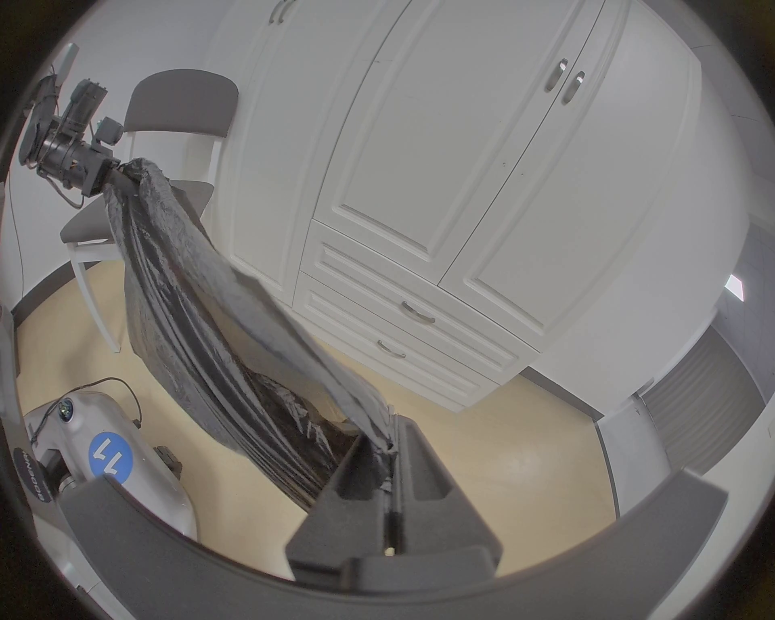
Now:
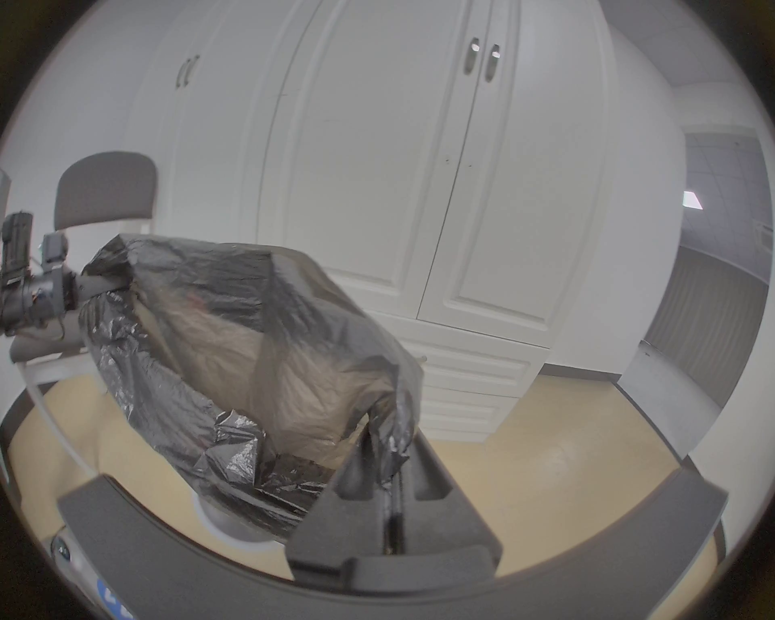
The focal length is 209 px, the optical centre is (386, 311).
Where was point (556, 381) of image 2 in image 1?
[538, 390]
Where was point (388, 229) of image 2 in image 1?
[437, 205]
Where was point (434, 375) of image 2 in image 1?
[436, 338]
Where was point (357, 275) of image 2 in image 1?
[400, 235]
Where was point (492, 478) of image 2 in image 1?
[453, 445]
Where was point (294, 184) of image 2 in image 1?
[368, 144]
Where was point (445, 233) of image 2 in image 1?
[483, 223]
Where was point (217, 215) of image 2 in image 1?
[292, 151]
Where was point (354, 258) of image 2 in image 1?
[401, 220]
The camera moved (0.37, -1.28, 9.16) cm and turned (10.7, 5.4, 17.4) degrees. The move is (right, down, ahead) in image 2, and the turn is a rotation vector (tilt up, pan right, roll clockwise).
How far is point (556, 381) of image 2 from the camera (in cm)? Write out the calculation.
Same point in image 1: (538, 390)
Lens distortion: too large to triangulate
Depth ≈ 114.3 cm
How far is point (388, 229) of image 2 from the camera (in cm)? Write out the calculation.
Same point in image 1: (437, 205)
Lens distortion: too large to triangulate
Depth ≈ 39.8 cm
